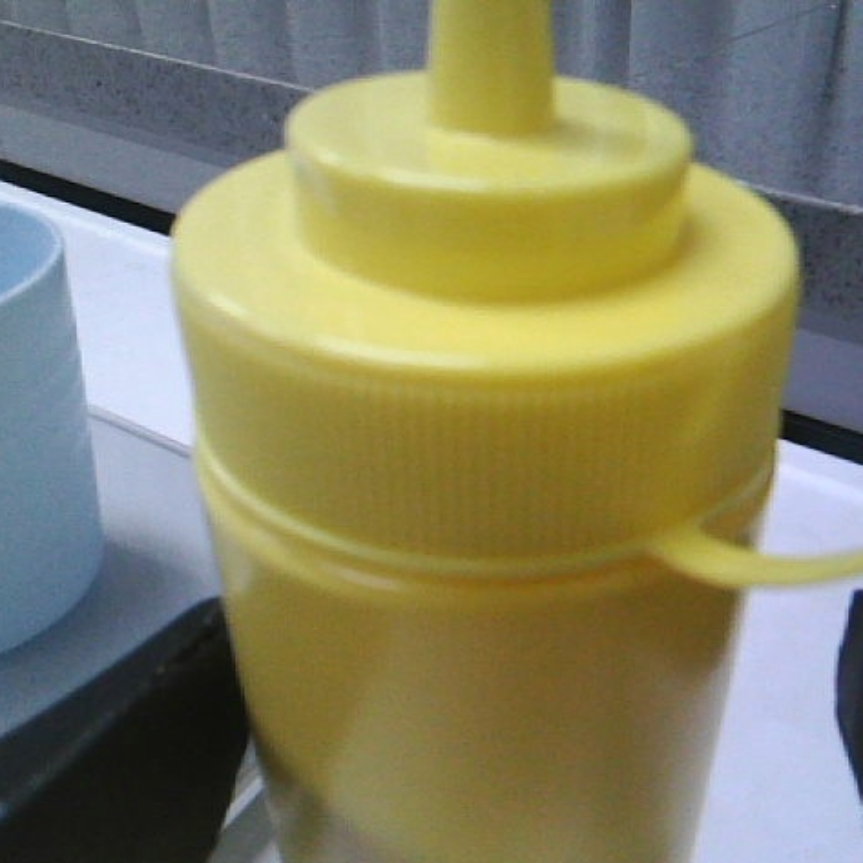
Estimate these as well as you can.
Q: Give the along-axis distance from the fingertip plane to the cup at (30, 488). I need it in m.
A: 0.065 m.
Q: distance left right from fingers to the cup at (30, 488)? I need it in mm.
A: Left: 105 mm.
